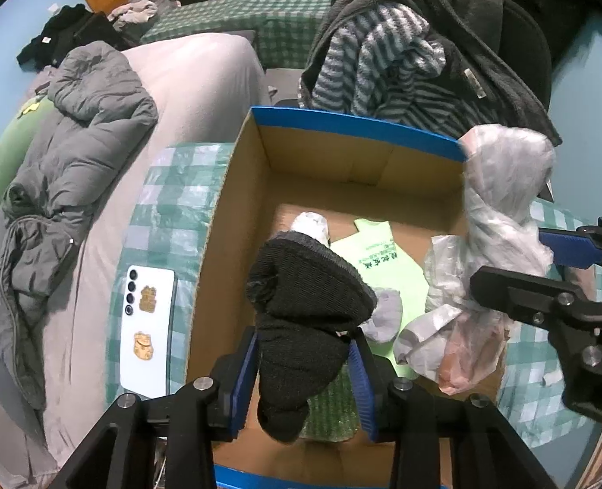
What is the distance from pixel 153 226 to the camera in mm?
296

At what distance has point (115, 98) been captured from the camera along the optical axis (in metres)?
0.546

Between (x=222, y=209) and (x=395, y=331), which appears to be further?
(x=395, y=331)

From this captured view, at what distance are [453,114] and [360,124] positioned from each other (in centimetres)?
36.2

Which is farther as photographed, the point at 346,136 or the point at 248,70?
the point at 248,70

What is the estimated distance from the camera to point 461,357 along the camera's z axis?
0.111 metres

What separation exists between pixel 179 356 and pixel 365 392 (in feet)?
0.833

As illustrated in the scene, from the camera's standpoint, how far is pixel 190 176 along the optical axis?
1.032 feet

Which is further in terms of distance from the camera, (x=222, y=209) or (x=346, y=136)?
(x=346, y=136)

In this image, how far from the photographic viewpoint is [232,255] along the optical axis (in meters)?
0.223

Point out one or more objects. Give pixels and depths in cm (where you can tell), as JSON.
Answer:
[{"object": "white phone", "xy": [148, 328], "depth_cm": 26.3}, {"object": "cardboard box", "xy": [234, 216], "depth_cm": 21.5}, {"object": "black knit sock", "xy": [303, 302], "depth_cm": 9.3}, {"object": "light green bag", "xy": [385, 259], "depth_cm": 27.0}, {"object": "grey puffer jacket", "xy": [66, 181]}]

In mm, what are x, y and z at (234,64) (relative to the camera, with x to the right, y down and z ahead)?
(-243, -668, 787)

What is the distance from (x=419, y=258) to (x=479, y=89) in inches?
13.34

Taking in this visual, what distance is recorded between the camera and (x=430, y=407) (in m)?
0.060

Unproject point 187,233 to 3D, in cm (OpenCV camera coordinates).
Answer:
(-13.4, -1.4, 29.3)

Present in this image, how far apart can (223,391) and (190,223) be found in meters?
0.260

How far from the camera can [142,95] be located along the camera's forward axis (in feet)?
2.087

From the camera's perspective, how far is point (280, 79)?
128.4 centimetres
